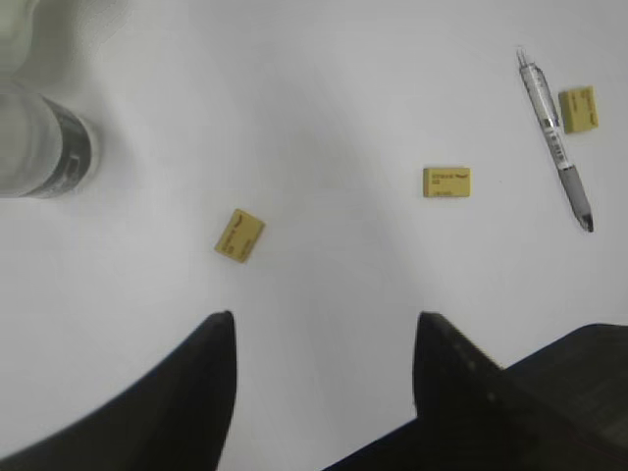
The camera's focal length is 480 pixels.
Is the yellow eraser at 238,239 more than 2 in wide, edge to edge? no
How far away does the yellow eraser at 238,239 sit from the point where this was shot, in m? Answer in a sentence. Measured from the camera, the yellow eraser at 238,239 is 0.328 m away.
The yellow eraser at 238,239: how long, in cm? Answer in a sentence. Along its longest axis, the yellow eraser at 238,239 measures 3.1 cm.
